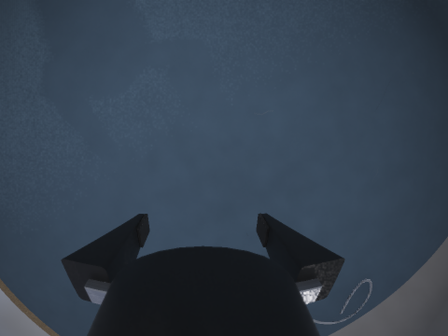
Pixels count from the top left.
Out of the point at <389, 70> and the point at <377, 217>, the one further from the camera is the point at <377, 217>.
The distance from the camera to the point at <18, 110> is 4.3 inches.
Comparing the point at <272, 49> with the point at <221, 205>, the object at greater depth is the point at <221, 205>.
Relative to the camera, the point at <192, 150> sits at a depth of 5.3 inches.
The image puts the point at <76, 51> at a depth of 4.1 inches.
